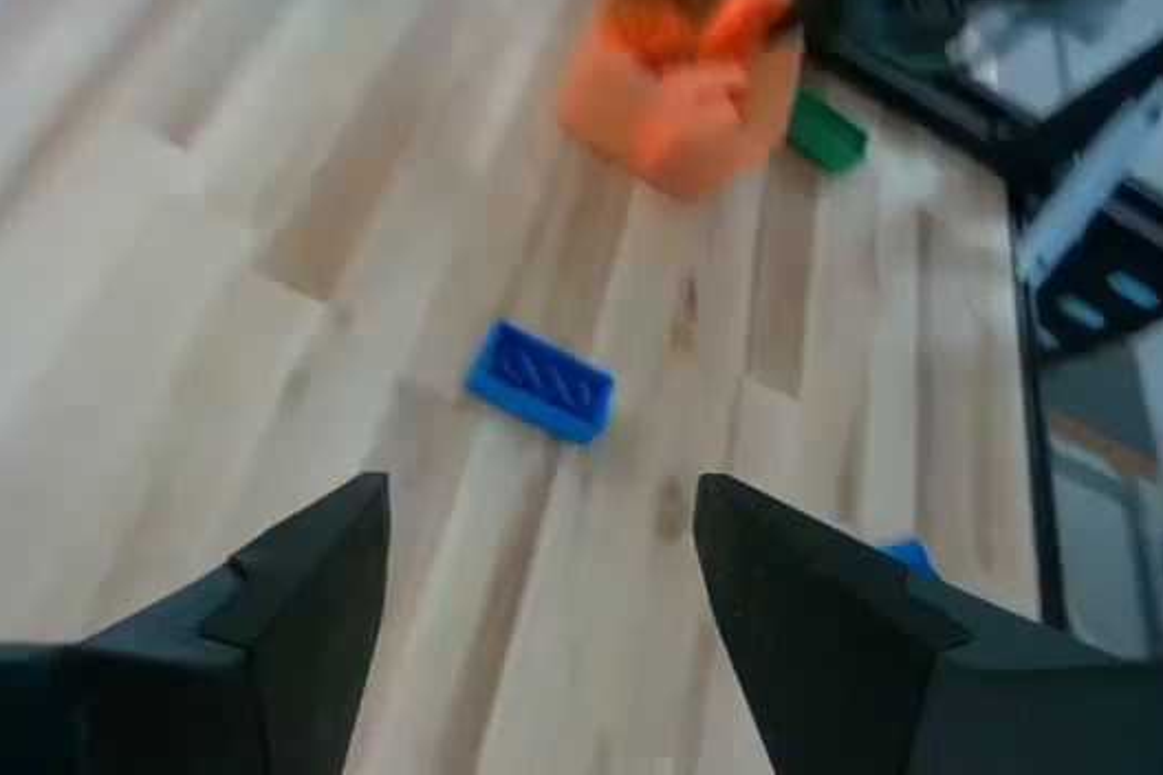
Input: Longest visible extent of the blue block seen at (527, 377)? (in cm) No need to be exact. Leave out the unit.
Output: 7
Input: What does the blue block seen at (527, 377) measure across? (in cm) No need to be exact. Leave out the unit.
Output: 4
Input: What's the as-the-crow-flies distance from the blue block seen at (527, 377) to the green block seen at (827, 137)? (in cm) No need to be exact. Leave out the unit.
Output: 32
